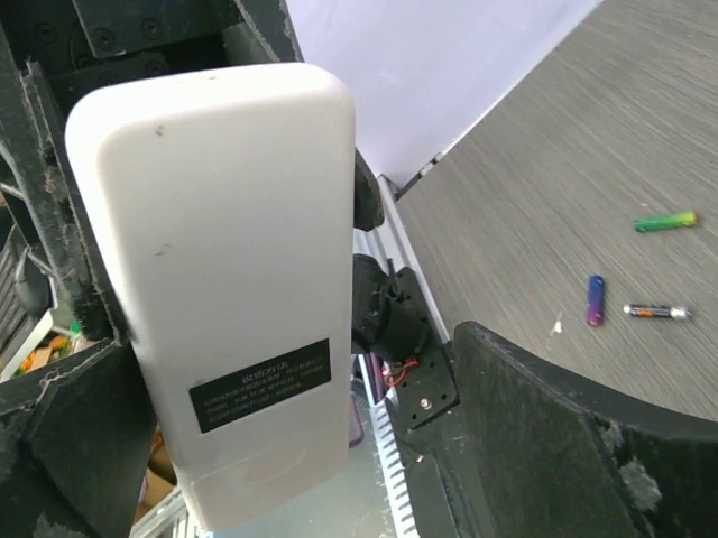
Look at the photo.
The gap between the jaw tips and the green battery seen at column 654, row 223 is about 37.0 cm.
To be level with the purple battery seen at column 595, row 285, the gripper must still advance 16.9 cm.
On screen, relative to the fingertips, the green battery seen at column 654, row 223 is higher.
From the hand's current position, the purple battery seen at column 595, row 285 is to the right.
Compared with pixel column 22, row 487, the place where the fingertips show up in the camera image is higher.
